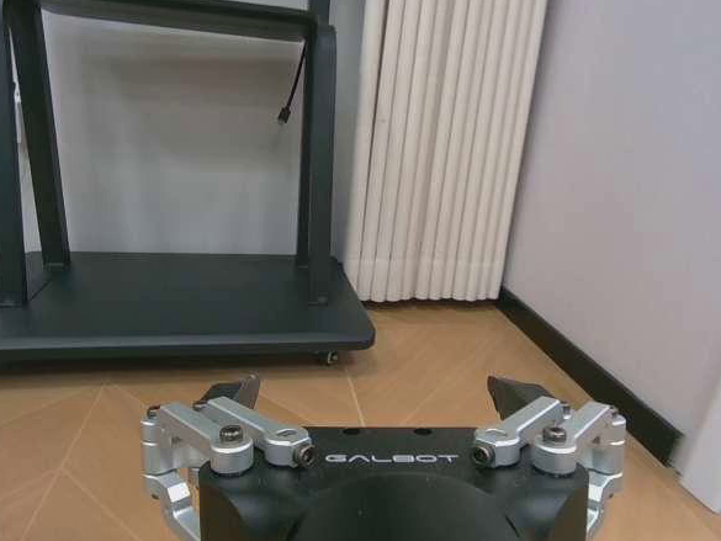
(1) I want to know how far pixel 679,445 is from the camera. Report lengths in millimeters.
Solution: 696 mm
(2) Checking: how far is pixel 194,115 from my camera right now? Report lengths in millimeters.
Solution: 1066 mm
(3) By what amount is pixel 593,10 deeper than pixel 700,250? Report lengths in millimeters.
Solution: 211 mm
(4) Next, the distance between pixel 49,505 and pixel 700,250. Report lengths in millimeters.
Solution: 899 mm
(5) Pick the nearer of pixel 89,118 and pixel 49,505.
Solution: pixel 49,505
(6) How far does pixel 47,508 lie from the point of view of this shot? Report lengths in millimeters.
Solution: 539 mm
